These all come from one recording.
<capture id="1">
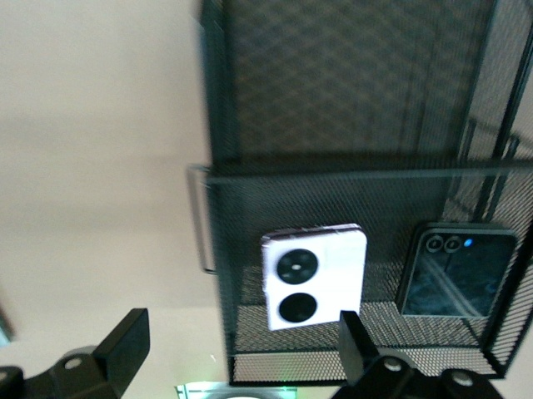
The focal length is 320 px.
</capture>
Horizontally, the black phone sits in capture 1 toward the right.
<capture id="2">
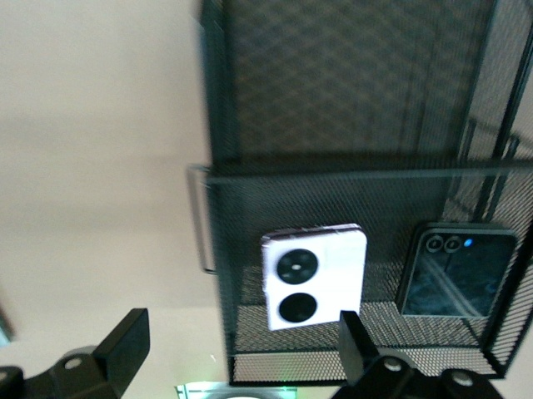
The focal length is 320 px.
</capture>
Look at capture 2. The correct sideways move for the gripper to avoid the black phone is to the left.
